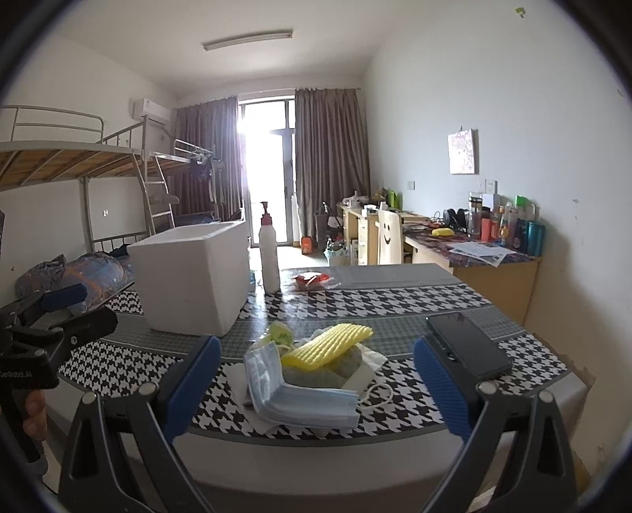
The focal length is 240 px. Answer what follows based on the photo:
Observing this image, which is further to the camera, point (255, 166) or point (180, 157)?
point (255, 166)

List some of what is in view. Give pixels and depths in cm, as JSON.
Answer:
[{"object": "yellow ribbed foam sheet", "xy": [331, 345], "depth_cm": 26.8}, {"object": "white pump bottle", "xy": [268, 252], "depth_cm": 48.9}, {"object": "grey cloth", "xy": [327, 374], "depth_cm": 25.5}, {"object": "table", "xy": [395, 304], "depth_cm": 44.7}, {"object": "dark phone", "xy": [467, 345], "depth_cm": 28.0}, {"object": "white foam box", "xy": [194, 276], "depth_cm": 31.6}]

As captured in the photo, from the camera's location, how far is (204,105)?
3131mm

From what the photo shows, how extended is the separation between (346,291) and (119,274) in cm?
153.8

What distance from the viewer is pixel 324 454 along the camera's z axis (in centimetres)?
17.0

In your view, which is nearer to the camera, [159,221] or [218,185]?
[159,221]

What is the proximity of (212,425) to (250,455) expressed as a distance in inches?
2.18

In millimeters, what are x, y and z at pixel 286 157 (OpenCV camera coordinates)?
(-500, -1844, 3679)

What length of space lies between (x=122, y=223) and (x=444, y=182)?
3.551 m

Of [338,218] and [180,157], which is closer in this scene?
[180,157]

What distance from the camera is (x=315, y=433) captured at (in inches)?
7.60

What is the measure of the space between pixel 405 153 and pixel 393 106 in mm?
667

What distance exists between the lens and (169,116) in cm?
284.9

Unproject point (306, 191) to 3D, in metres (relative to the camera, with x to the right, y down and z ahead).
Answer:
(-0.167, -1.228, 3.689)

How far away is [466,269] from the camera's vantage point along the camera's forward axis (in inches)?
26.66

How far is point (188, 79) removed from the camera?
2.613 meters

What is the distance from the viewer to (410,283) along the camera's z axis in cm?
53.7

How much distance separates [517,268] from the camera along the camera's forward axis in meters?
0.730
